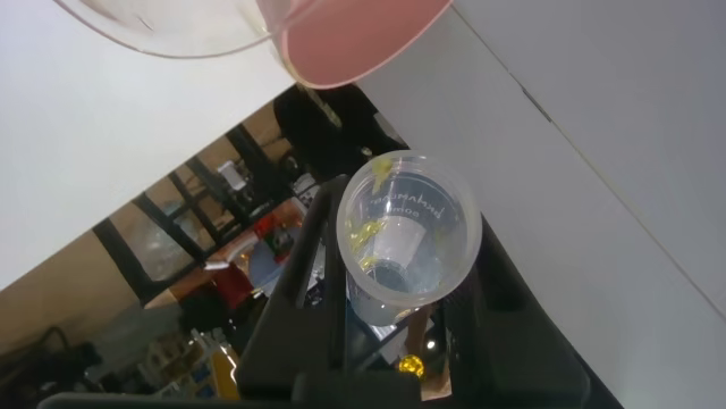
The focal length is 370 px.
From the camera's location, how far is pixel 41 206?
26.6 centimetres

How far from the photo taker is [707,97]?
0.870 ft

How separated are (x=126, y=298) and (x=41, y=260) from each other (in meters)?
2.74

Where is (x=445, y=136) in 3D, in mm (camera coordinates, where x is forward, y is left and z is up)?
(528, -122, 102)

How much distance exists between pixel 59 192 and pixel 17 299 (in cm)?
213.0

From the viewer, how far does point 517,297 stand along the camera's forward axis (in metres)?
0.08

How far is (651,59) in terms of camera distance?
10.88 inches

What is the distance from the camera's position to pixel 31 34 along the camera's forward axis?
16.5cm

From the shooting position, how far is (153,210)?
2.720ft

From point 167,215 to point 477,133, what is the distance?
2.318ft

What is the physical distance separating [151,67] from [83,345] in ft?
11.28

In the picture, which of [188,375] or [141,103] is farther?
[188,375]

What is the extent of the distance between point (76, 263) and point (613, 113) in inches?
88.82

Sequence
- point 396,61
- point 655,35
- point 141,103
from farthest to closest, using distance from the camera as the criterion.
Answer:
point 396,61
point 655,35
point 141,103

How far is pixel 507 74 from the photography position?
38.2cm

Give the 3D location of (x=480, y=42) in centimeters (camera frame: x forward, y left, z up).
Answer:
(38.6, -12.7, 17.4)

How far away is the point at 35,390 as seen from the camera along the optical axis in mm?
2494

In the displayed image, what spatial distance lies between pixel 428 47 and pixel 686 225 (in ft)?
1.08

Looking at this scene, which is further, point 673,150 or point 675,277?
point 675,277

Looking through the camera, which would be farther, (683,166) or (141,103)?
(683,166)

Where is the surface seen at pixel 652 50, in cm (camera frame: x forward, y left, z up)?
(27.3, -21.9, 11.8)

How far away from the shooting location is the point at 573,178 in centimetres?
40.0

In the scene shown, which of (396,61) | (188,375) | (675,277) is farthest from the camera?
(188,375)
